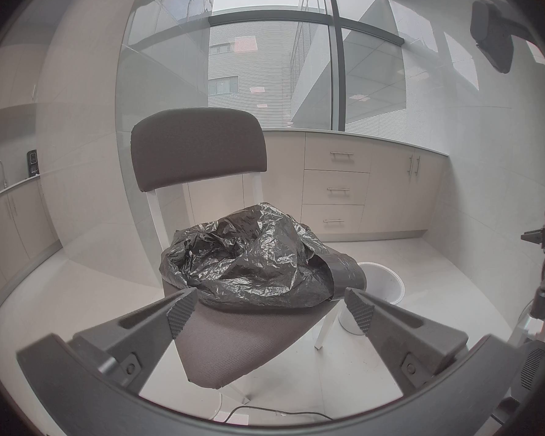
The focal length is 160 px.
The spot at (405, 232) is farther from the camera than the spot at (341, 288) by 37.3in.
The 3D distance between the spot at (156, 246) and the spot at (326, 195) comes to 40.8in.
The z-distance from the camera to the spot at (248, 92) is 46.7in.
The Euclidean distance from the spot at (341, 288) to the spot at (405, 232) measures 56.7in.
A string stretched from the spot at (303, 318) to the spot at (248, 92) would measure 64.1in.
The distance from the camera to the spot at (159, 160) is 12.5in.
